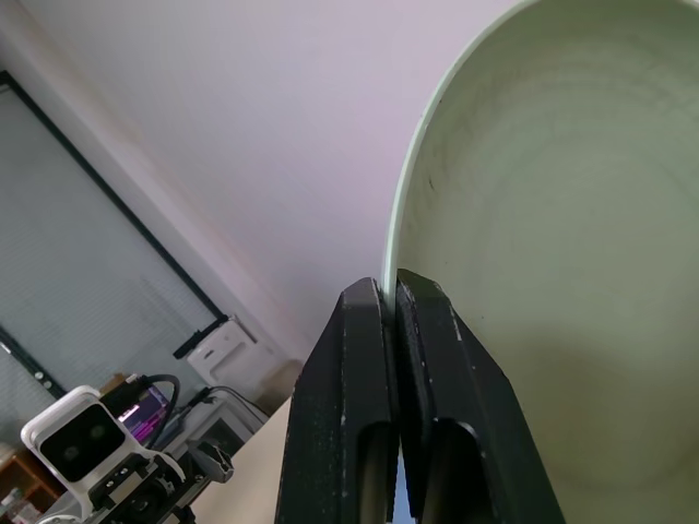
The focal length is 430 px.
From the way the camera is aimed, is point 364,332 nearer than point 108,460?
Yes

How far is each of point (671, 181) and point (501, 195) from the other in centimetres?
6.7

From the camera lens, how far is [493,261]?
0.123 m

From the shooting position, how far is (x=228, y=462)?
0.314 metres

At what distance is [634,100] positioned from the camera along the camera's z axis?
0.139 metres

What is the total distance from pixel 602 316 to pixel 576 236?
2.6 centimetres

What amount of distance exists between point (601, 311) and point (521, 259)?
3.1 centimetres

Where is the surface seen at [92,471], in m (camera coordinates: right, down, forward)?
(-0.162, 0.134, 0.273)

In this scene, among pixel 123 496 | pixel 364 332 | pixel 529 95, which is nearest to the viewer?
pixel 364 332

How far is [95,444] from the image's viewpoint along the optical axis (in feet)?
0.904

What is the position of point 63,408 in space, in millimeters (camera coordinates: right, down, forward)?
(-175, 91, 266)

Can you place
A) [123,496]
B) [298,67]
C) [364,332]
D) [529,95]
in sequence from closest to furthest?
[364,332] → [529,95] → [123,496] → [298,67]

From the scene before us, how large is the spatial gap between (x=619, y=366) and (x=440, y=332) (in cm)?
9.2

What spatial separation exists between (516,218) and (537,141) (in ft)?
0.083

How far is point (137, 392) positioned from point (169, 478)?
0.063 meters

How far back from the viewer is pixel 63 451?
26.3 cm

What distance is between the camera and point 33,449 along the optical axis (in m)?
0.255

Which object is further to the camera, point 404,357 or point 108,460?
point 108,460

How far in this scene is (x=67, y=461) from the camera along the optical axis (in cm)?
26.4

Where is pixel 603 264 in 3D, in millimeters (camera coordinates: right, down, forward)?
(81, 1, 134)

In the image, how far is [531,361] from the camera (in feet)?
0.403

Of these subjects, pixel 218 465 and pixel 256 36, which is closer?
pixel 218 465

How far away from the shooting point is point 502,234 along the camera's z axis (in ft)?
0.411
